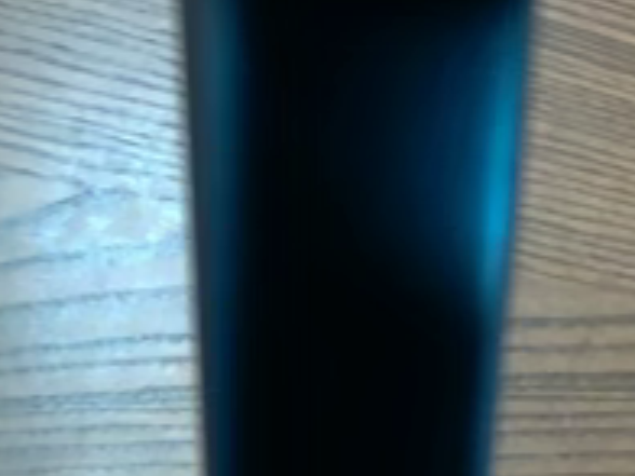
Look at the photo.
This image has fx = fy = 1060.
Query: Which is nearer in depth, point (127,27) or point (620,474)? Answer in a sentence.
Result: Point (127,27) is closer to the camera.
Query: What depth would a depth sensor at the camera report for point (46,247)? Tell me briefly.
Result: 32.3 cm or so.
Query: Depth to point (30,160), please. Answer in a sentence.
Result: It's roughly 32.1 cm from the lens.
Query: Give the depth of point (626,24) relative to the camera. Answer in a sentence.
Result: Its depth is about 39.8 cm.
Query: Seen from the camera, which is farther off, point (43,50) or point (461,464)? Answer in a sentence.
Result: I think point (43,50).
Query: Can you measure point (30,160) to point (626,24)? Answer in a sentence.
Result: That's roughly 22.2 cm.
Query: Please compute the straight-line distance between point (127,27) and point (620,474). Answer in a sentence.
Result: My estimate is 24.5 cm.
